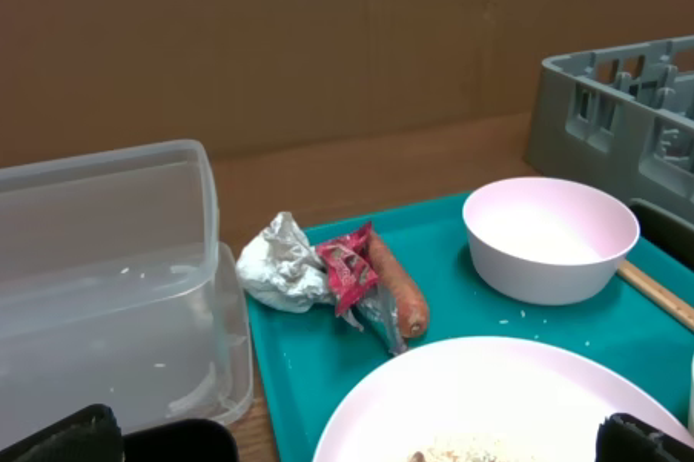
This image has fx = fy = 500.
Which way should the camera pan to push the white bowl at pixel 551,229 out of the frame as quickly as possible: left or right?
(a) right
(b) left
b
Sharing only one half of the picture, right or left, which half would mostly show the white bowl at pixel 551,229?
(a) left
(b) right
b
